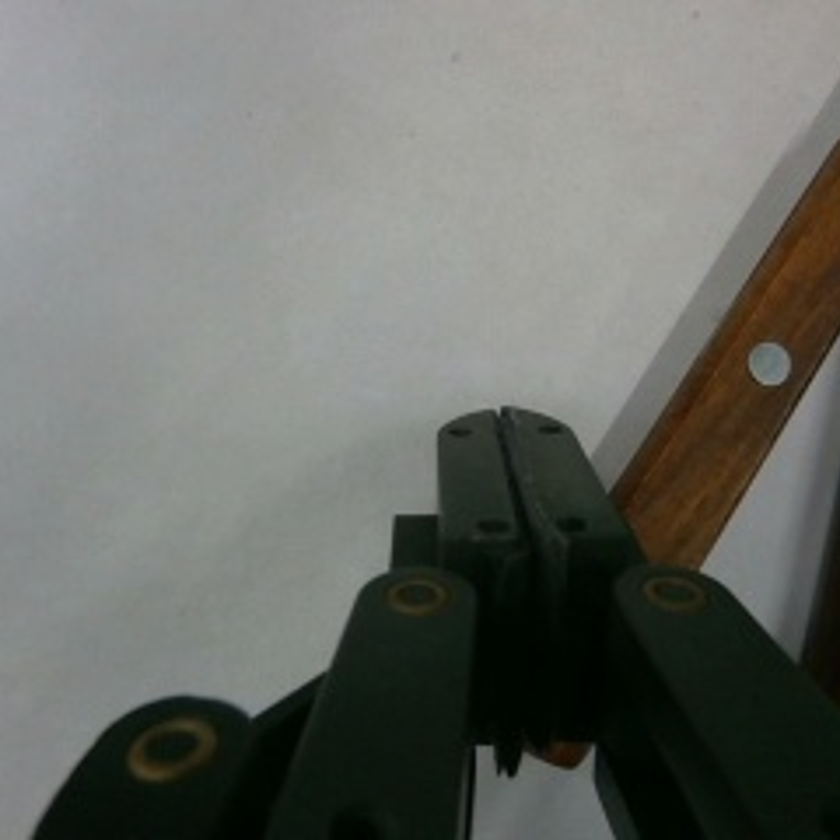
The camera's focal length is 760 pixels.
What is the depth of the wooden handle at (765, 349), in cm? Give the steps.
Actual size: about 1.4 cm
Opposite edges: (721, 323), (811, 377)
Size in pixels = sqrt((811 - 721)^2 + (377 - 323)^2) = 105 px
Distance from the camera = focal length * actual size / size in pixels = 760 * 1.4 / 105 = 10.1 cm
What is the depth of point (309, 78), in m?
0.116
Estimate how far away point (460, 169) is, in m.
0.116
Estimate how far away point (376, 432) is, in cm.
11.2
